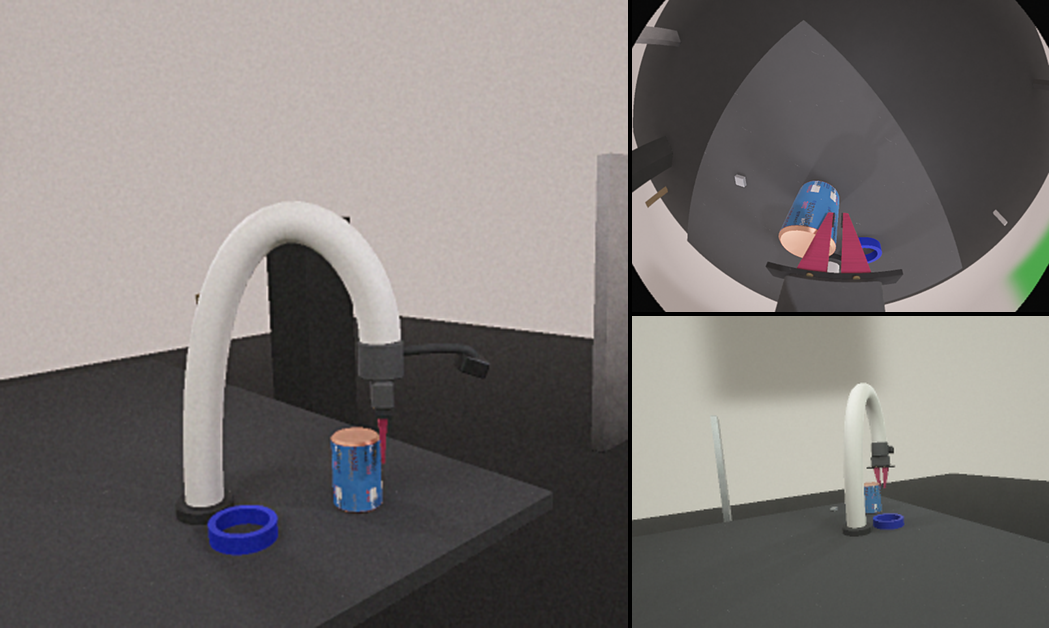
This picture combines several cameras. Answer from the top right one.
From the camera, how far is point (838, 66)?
179 millimetres

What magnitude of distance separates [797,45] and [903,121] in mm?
799

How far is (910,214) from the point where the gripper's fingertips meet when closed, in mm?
193

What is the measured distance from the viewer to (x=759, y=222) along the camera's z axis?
296 mm

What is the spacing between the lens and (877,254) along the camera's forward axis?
289 millimetres

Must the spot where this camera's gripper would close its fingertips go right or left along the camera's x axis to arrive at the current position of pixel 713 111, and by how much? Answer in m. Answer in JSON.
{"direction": "left", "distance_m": 1.021}

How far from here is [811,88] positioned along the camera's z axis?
0.629ft

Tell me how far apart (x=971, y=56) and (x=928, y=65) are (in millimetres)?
492

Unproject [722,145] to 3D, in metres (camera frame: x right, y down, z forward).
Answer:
(-0.238, -0.020, 0.228)

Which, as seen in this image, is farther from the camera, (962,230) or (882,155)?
(962,230)

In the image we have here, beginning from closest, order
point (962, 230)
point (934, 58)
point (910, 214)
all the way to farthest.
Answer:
point (910, 214)
point (934, 58)
point (962, 230)

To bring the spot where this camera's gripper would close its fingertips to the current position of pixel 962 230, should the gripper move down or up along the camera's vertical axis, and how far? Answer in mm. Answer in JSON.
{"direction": "down", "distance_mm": 872}

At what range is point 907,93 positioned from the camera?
2.503 feet

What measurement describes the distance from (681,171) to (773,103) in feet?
7.11

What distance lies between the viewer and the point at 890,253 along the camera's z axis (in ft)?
1.05

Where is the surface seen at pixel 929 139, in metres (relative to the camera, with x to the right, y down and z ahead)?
(0.600, -0.112, 0.854)

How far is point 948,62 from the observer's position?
0.65 meters

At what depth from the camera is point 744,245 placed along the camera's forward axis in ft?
1.16

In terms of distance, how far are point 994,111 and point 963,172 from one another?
64.9 cm

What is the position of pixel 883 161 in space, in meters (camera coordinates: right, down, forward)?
(0.068, 0.009, 0.227)

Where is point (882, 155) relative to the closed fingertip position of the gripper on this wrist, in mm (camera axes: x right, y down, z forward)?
(69, -70, 59)

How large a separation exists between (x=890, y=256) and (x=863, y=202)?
0.23m

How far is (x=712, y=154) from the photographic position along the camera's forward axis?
23.6cm

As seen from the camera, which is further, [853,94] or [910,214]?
[910,214]

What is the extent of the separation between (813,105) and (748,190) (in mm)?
225

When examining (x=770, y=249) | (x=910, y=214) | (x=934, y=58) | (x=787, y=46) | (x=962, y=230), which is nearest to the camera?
(x=787, y=46)

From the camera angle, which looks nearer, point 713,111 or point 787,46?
point 787,46
